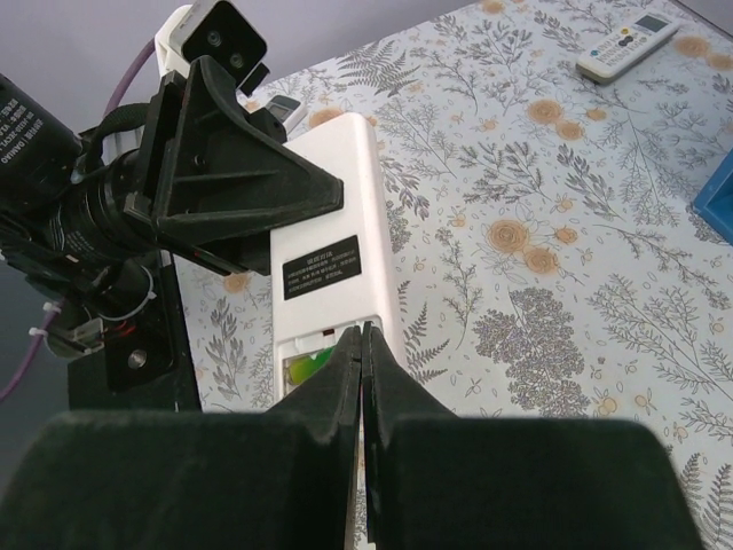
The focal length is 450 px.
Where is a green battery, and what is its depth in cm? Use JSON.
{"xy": [301, 367], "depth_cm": 17.1}
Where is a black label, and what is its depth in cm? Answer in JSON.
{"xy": [332, 264], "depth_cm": 17.6}
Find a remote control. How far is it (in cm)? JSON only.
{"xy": [647, 31], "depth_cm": 52.9}
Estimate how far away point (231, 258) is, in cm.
23.1
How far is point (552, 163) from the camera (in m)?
0.485
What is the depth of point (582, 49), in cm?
56.5
